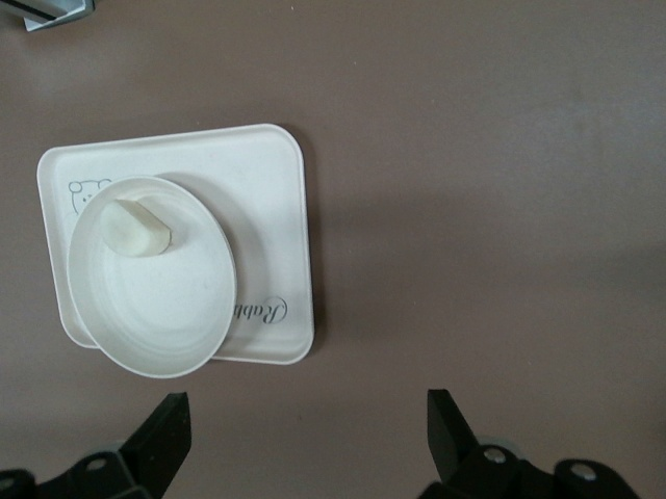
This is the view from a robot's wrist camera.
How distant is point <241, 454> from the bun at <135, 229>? Roughly 26.0 centimetres.
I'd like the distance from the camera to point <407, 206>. Roughly 33.5 centimetres.
